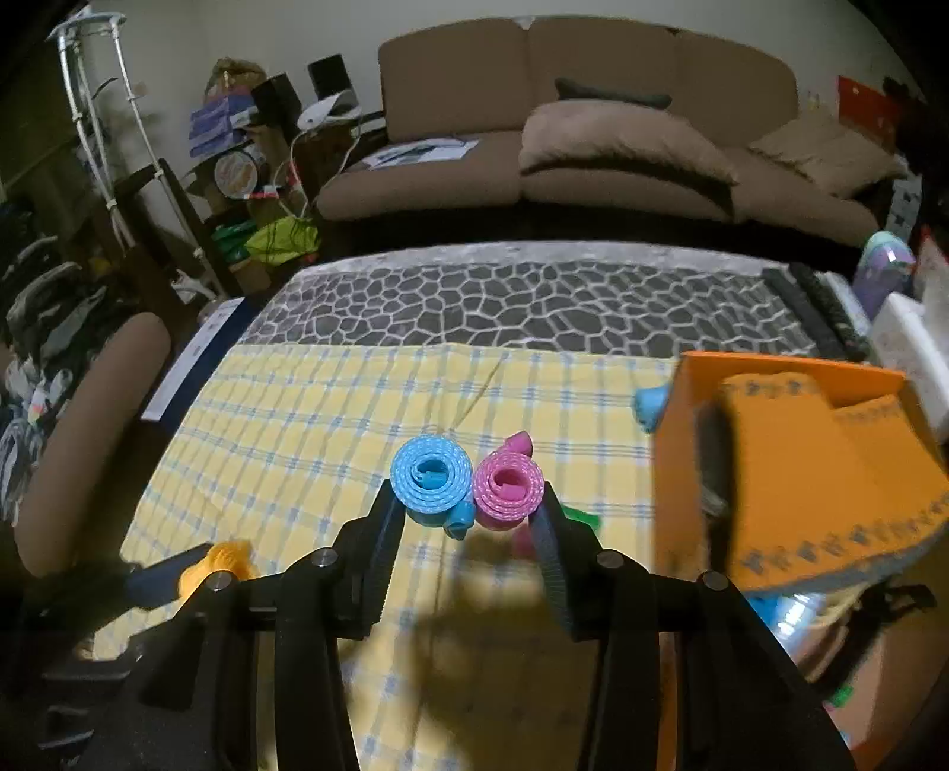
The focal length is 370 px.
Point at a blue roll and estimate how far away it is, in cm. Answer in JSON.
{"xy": [430, 472], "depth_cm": 11.1}
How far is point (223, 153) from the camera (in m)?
1.026
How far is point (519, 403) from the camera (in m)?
0.298
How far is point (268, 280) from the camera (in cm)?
121.7
